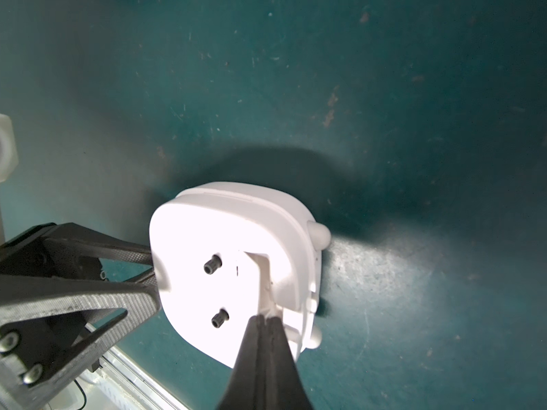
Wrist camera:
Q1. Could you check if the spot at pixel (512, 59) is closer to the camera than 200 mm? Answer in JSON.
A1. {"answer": true}

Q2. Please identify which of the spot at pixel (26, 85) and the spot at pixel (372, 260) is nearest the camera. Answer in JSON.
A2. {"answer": "spot at pixel (372, 260)"}

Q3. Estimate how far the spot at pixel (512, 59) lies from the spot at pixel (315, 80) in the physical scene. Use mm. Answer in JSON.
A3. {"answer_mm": 70}

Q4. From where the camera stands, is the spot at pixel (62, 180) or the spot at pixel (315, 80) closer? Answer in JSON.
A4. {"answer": "spot at pixel (315, 80)"}

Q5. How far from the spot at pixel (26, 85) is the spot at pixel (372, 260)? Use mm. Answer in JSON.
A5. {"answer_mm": 331}

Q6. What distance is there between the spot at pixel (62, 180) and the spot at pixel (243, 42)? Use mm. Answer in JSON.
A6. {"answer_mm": 235}

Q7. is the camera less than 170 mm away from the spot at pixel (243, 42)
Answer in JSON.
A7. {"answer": true}

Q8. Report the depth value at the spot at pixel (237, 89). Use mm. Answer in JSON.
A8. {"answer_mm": 127}

